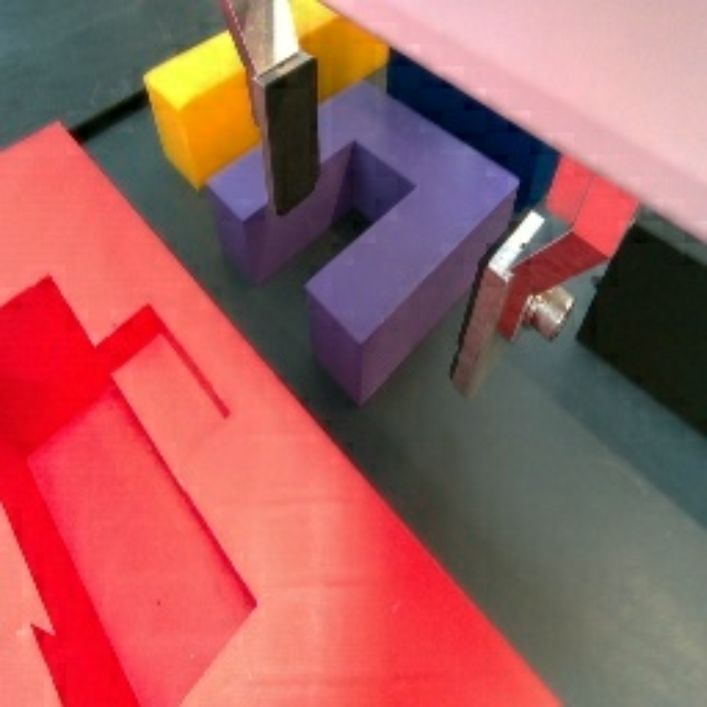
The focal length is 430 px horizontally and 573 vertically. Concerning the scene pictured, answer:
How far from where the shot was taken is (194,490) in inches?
3.86

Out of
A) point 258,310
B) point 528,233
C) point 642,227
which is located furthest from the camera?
point 258,310

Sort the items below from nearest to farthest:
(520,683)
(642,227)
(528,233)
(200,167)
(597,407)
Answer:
1. (520,683)
2. (528,233)
3. (642,227)
4. (597,407)
5. (200,167)

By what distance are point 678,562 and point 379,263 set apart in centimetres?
12.6

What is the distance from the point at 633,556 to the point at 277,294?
15.7 cm

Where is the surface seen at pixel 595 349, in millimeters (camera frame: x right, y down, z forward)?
(105, -2, 180)

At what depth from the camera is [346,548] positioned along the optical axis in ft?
0.299

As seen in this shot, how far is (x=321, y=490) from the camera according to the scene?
0.097 metres

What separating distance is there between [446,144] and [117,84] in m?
0.208

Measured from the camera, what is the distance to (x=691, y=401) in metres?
0.159

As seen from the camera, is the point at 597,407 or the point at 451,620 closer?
the point at 451,620

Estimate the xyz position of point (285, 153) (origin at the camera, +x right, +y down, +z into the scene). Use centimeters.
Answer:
(-2.2, -5.6, 15.7)

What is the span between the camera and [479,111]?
0.216m

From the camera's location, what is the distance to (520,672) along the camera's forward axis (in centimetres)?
8.0

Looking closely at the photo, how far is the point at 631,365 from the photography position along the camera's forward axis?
0.561 ft

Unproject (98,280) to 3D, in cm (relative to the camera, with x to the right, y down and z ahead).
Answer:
(-7.5, -1.7, 13.0)

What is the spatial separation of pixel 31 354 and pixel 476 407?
6.18 inches

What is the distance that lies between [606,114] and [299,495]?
0.252ft

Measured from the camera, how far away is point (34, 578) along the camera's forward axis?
101 mm

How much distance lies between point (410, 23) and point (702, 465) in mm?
162

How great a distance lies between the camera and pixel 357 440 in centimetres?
16.4

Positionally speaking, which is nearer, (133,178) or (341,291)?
(341,291)

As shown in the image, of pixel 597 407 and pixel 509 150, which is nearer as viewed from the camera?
pixel 597 407
